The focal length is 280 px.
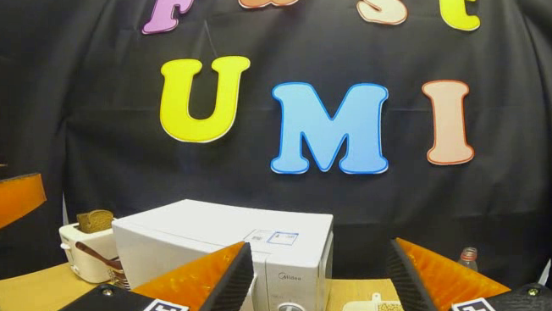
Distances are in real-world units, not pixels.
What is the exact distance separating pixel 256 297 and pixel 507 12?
1215mm

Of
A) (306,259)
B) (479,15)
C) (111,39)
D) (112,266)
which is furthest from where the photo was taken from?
(111,39)

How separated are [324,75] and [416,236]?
2.088 feet

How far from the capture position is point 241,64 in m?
0.859

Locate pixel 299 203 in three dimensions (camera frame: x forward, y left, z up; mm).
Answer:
(813, -68, -167)

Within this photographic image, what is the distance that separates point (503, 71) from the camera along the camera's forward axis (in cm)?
62.2

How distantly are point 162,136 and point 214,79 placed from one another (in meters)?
0.293

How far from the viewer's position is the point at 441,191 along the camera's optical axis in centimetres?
70.2

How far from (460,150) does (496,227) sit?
1.070 ft

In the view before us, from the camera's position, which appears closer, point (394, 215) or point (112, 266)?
point (112, 266)

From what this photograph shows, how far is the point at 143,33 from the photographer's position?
3.206 ft

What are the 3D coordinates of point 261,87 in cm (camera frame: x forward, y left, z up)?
(84.6, 5.1, 24.3)

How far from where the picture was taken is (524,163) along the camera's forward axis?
586mm

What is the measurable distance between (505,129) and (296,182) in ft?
2.285

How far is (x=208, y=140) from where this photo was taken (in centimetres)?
88.0

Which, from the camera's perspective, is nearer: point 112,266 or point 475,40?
point 112,266

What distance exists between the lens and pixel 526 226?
586 mm

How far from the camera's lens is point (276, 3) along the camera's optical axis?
84.9 cm

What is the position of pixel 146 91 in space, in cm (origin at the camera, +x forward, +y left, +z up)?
(93.9, 50.9, 26.0)

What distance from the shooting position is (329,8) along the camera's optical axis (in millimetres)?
799

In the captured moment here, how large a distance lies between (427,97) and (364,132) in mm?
241

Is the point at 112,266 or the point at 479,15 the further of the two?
the point at 479,15

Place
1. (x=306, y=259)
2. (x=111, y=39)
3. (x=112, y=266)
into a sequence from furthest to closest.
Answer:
(x=111, y=39) → (x=112, y=266) → (x=306, y=259)
